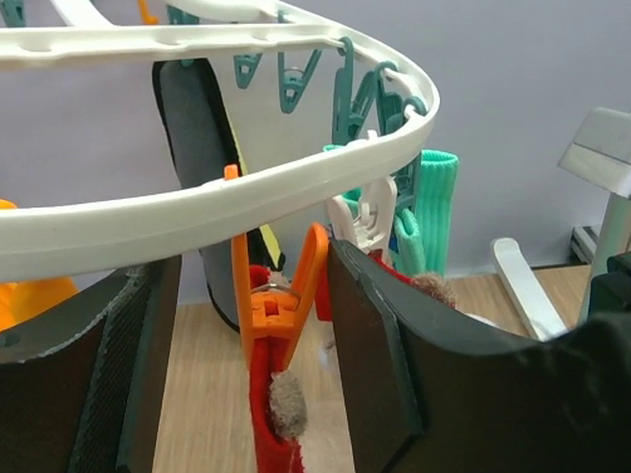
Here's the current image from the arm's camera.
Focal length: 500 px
(1) Would a coin placed midway between the ribbed teal sock located at (433, 201) and the orange peg located at (275, 293) be on the right of the orange peg located at (275, 293) in the photo?
Solution: yes
(2) Sweeping a sheet leftward across the whole view, which ends up covered last: the black sock located at (194, 150) or the ribbed teal sock located at (433, 201)?
Solution: the black sock
(3) Someone says the orange peg located at (275, 293) is nearer to the camera than the black sock located at (194, 150). Are they right?
Solution: yes
(4) Going by the picture, should the black sock located at (194, 150) be shifted left or right to make it less off-centre?
Solution: right
